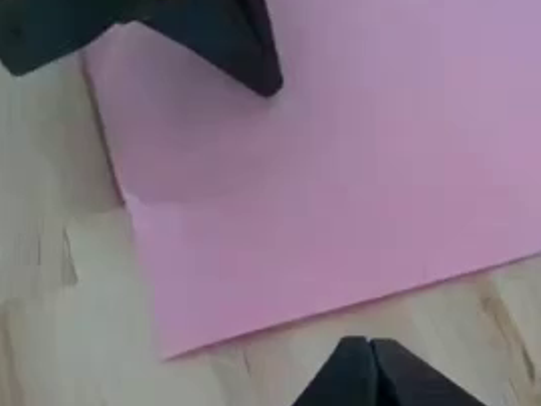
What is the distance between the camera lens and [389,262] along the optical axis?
0.29m

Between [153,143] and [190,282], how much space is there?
0.07 meters

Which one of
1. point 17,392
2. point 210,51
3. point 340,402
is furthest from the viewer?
point 210,51

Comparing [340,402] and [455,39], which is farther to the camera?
[455,39]

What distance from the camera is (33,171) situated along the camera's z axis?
0.31 meters

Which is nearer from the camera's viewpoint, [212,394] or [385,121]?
[212,394]

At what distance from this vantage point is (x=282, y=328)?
0.889 ft

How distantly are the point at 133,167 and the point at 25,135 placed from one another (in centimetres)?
5.4

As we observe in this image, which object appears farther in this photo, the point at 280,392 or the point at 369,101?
the point at 369,101

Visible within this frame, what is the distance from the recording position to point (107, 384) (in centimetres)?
25.6

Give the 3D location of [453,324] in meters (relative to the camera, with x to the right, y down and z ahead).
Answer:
(0.079, 0.052, 0.275)

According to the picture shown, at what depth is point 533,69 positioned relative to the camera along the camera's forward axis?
35.1 centimetres

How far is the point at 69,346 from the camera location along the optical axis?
26.4cm

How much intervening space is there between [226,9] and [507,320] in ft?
0.59

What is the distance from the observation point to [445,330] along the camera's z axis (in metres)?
0.27

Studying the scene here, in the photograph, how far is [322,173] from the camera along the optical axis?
31.2cm

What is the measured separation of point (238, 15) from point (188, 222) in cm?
9.4

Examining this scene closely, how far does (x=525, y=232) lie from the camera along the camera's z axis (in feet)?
0.98

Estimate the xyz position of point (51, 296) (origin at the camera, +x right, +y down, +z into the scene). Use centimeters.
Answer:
(-9.0, 3.9, 27.5)

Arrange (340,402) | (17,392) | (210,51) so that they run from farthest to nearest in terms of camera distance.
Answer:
1. (210,51)
2. (17,392)
3. (340,402)

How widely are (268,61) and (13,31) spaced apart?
4.39 inches

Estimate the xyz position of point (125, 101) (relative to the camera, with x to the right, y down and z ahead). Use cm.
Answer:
(-7.0, -4.9, 32.9)

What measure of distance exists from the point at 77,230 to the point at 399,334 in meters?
0.15
